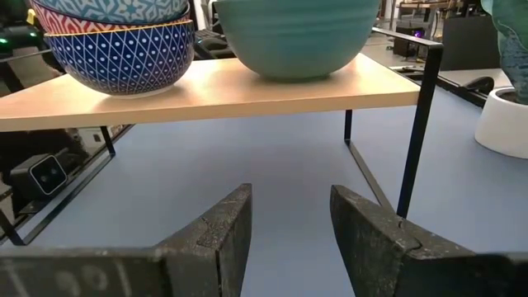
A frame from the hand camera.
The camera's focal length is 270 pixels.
What advance is still needed to bring the fingertips level with the blue patterned bowl at [125, 62] in cm? Reply in plain English. Approximately 13.8 centimetres.
Along the tool's pointing axis, how far past the tip is the teal bowl at [295, 38] in cm? Reply in plain English. Approx. 14.3 centimetres.
how much do we translate the arm in the plane perpendicular to the gripper's axis to target the teal bowl at [295, 38]
[cm] Reply in plain English. Move 1.5 centimetres right and 6.4 centimetres up to align with the teal bowl at [295, 38].
Where's the blue patterned bowl at [125, 62] relative to the claw, left or right? Reply in plain English. Left, that's it.
how far is the blue patterned bowl at [125, 62] off the gripper line vertically in the hand cam
[cm] Reply in plain English. You need 4.6 centimetres up.
